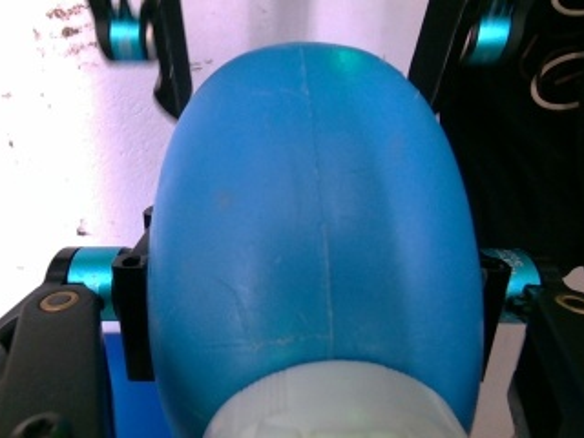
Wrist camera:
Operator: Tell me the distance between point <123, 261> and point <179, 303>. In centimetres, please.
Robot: 2.5 centimeters.
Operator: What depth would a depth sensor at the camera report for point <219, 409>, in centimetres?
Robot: 6.1 centimeters.
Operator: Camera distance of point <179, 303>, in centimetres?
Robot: 6.6 centimeters.
